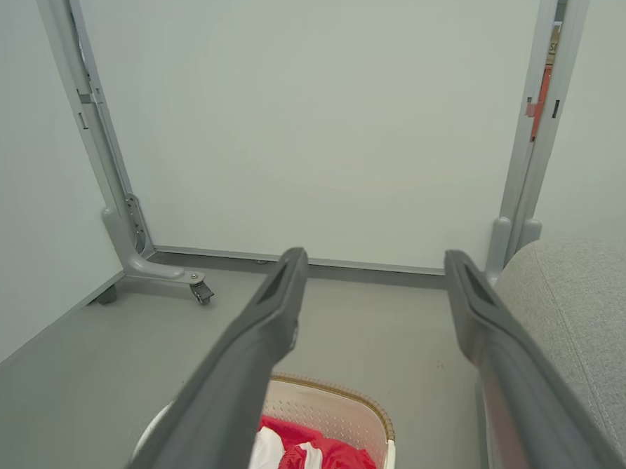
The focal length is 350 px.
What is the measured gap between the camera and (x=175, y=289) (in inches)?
39.37

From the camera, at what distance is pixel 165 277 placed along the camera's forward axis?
919 millimetres

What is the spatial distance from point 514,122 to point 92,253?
971 millimetres

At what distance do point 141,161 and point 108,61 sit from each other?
0.773ft

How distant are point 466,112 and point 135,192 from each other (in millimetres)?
860

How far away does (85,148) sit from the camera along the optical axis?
0.810 m

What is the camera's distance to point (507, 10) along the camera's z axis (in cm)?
57.0

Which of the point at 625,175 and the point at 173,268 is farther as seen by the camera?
the point at 173,268

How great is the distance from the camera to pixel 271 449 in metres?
0.491

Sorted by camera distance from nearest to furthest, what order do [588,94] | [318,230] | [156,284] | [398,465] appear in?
[398,465], [588,94], [318,230], [156,284]

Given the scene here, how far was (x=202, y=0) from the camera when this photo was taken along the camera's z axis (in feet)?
2.350

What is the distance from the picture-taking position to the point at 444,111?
677mm

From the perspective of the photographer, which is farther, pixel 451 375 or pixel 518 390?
pixel 451 375

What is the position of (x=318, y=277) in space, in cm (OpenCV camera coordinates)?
(1.7, 12.4, 98.2)

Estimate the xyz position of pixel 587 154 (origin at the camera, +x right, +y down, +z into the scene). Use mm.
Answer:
(563, -165, 629)

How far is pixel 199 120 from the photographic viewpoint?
841 millimetres

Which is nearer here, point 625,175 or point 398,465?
point 398,465

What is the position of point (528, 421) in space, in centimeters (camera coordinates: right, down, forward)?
(3.8, 3.3, 5.6)

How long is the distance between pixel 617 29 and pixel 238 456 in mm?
830

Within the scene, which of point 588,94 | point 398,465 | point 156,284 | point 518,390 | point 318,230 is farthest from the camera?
point 156,284

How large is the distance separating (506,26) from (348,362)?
2.367 feet

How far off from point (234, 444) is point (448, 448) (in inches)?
23.95

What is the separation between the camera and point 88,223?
834 millimetres
